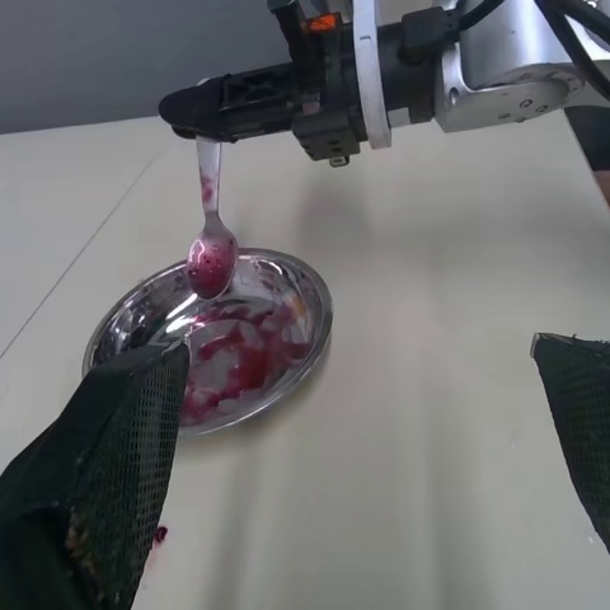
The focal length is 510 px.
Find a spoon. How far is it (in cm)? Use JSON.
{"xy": [214, 250], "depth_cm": 27.8}
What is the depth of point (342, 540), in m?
0.207
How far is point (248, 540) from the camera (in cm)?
21.4
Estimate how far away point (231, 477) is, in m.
0.237
